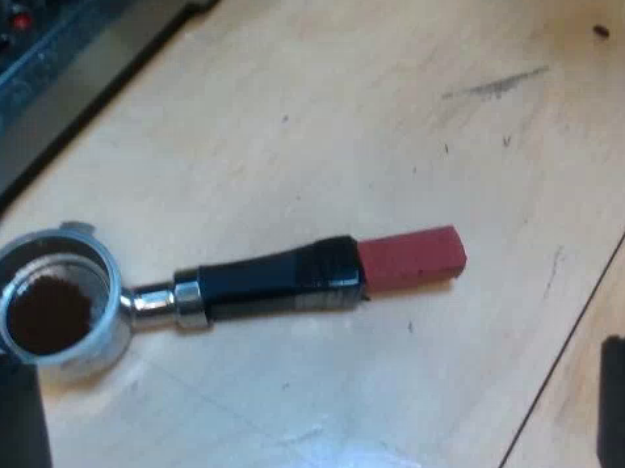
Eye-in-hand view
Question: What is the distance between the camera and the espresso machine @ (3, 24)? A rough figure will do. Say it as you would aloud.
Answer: Thirty-seven centimetres

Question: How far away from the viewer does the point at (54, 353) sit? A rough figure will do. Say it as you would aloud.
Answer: Thirty-three centimetres

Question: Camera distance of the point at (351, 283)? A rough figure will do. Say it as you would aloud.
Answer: Thirty-four centimetres

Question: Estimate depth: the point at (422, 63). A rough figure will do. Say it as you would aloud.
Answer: Forty-four centimetres

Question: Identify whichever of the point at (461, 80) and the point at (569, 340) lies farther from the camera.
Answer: The point at (461, 80)

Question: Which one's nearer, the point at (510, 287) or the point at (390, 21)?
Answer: The point at (510, 287)

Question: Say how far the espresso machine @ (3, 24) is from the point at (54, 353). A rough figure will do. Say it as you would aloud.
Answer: Fifteen centimetres

